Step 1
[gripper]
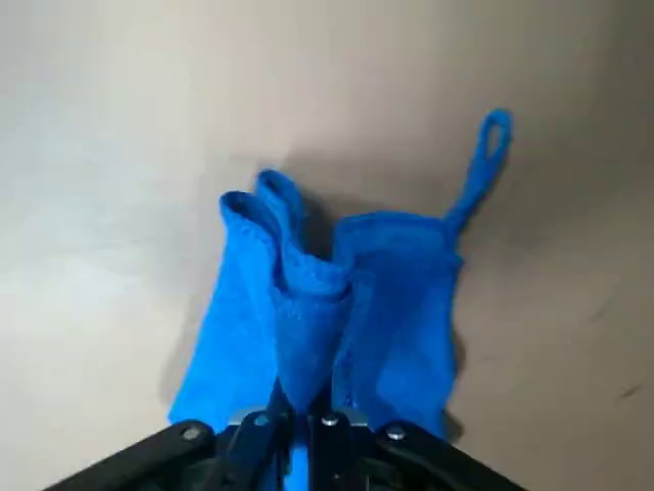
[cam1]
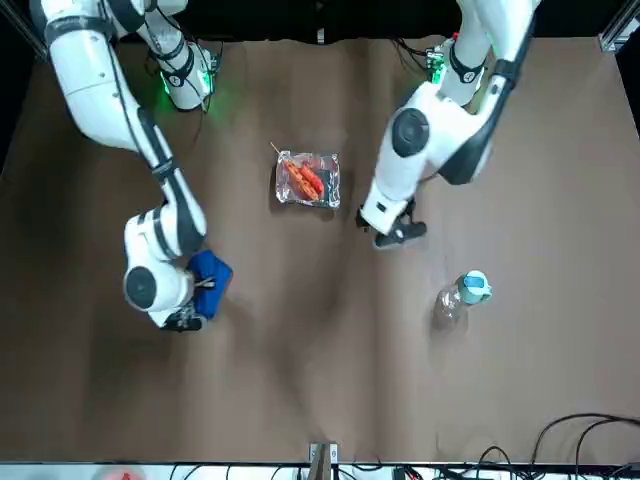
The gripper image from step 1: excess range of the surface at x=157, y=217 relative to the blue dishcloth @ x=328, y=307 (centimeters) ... 4.3
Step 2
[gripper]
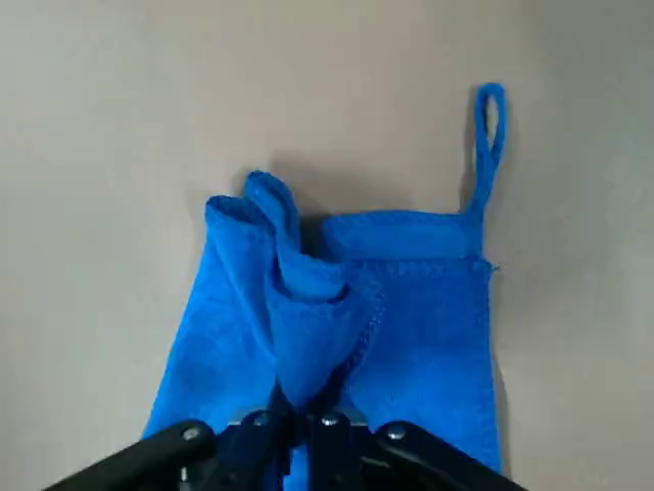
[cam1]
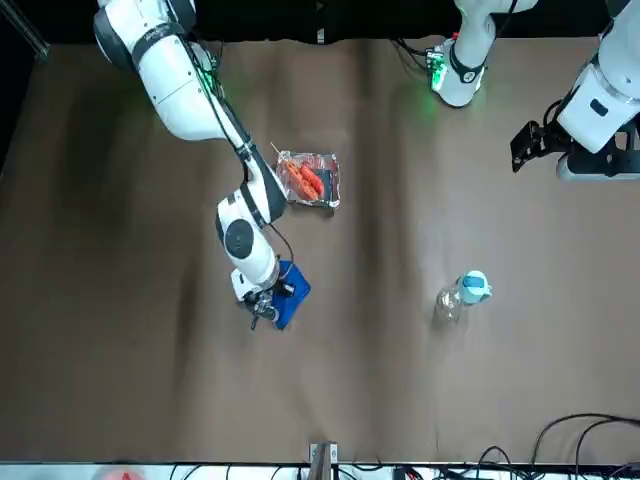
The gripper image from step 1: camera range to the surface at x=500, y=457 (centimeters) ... 21.4
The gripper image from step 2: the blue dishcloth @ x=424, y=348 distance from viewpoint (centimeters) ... 14.8
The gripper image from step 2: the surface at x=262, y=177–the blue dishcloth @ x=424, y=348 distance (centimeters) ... 8.9
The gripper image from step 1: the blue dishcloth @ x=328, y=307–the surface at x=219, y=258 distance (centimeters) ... 7.1
